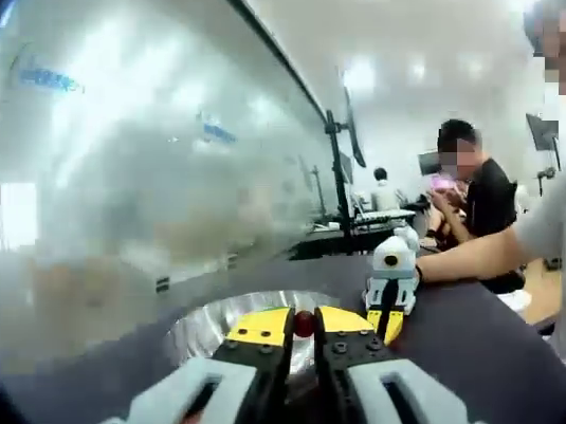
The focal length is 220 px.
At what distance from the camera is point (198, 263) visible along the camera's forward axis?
2.279 ft

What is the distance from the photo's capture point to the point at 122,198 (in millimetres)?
440

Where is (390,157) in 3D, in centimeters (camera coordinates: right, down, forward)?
(172.8, -89.6, 323.2)

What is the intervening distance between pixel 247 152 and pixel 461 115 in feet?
12.858

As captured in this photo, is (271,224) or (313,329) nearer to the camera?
(313,329)

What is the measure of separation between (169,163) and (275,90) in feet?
3.869

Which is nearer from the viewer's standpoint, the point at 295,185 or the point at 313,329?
the point at 313,329

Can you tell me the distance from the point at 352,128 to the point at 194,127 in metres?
0.617

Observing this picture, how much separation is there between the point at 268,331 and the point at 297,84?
241.6 cm

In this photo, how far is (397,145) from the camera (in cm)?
316.2

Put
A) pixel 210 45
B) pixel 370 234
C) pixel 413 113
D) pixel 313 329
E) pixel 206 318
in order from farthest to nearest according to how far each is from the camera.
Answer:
pixel 413 113
pixel 370 234
pixel 210 45
pixel 206 318
pixel 313 329

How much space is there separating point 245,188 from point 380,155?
2.972 metres

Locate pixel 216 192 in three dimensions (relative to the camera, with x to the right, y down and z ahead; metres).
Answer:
(-0.253, -0.072, 0.820)

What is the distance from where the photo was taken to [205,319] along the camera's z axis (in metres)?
0.257

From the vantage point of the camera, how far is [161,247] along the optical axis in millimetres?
564

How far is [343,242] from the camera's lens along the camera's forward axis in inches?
49.82

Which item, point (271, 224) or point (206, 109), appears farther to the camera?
point (271, 224)

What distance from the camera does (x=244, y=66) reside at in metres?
1.059

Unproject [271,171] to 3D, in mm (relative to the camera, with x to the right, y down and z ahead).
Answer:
(-70, -238, 1309)

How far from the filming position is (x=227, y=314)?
283 millimetres

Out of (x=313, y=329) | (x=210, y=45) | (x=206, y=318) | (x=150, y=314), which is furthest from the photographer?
(x=210, y=45)

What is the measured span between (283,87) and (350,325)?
186.8 cm

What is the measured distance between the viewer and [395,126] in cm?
313.1
